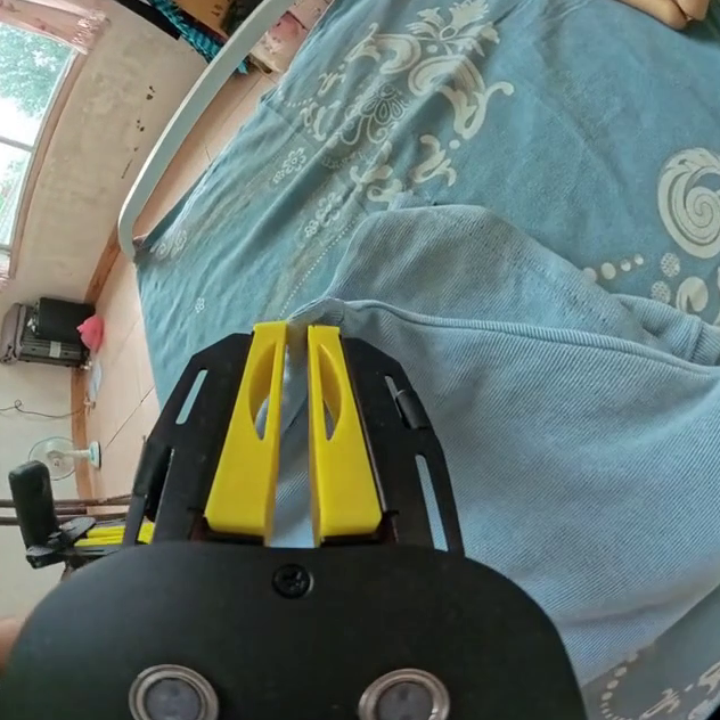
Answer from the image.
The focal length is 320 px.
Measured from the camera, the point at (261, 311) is 43.9 cm away.
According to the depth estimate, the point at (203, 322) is 51.3 cm from the camera.
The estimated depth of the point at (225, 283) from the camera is 49.0 cm.
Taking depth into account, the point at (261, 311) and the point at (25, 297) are 494.9 cm apart.
